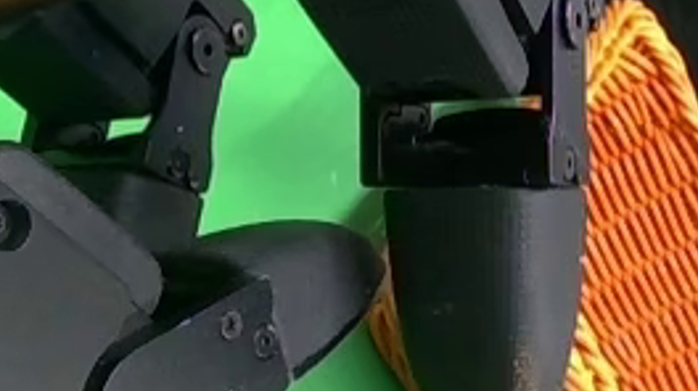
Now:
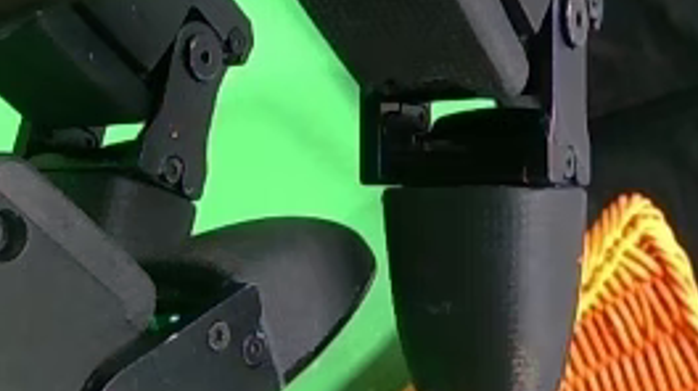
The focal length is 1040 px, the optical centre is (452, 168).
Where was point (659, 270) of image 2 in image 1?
[654, 70]
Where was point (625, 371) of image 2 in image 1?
[626, 168]
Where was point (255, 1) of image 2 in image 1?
out of view
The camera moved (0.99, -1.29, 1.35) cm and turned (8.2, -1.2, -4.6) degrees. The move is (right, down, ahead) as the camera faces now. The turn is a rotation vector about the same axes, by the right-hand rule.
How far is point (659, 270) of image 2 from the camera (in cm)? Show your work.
Match in image 1: (654, 70)
Lens distortion: small
With the camera's turn undone = (654, 70) rotated by (-8.2, 1.2, 4.6) degrees = (678, 236)
Shift in y = 236 - 270 = -34 px
Pixels from centre = 236 - 168 = 68 px
Depth = (focal length * move down - pixels from centre * move ahead) / shift = (1040 * (-1.29) - 68 * 1.35) / (-34) = (-1341.6 - 91.8) / (-34) = -1433.4 / (-34) = 42.2 cm
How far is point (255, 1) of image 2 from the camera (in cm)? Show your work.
Match in image 1: out of view, so can't triangulate
Depth by eye ~ 35.1 cm
